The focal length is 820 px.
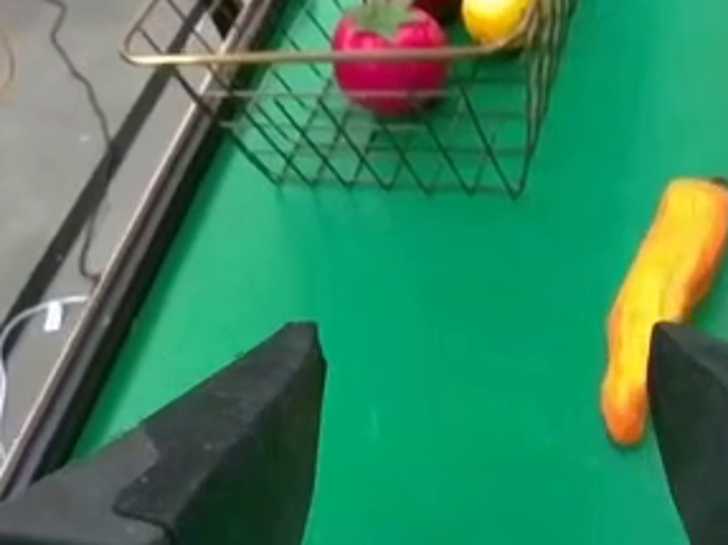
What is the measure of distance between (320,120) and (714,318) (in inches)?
10.88

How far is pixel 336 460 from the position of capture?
0.389 meters

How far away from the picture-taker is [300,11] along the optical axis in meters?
0.606

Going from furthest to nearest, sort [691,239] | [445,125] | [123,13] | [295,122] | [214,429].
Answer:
[123,13], [295,122], [445,125], [691,239], [214,429]

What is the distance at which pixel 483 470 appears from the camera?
14.16 inches

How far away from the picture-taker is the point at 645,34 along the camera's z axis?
47.0 cm

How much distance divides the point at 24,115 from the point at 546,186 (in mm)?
2207

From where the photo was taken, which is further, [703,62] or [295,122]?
[295,122]

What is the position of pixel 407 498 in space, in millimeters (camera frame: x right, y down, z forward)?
(20, 98, 366)

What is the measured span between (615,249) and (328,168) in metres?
0.184

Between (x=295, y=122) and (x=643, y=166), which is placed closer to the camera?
(x=643, y=166)

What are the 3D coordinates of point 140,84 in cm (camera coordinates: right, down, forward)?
(-59.7, -50.7, 221.6)

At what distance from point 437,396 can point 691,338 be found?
11.55 inches

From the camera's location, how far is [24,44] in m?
2.575

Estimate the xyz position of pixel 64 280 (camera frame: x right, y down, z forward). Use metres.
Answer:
(-0.659, 0.014, 1.864)

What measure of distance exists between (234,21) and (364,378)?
0.344m

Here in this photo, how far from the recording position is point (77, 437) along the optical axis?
448 mm

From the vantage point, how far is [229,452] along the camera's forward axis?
0.235 ft

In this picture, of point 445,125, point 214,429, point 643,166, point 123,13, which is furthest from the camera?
point 123,13

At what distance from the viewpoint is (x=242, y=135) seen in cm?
54.5

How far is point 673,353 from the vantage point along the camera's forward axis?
96mm

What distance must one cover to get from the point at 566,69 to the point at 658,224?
0.152 meters

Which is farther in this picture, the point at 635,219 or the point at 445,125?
the point at 445,125
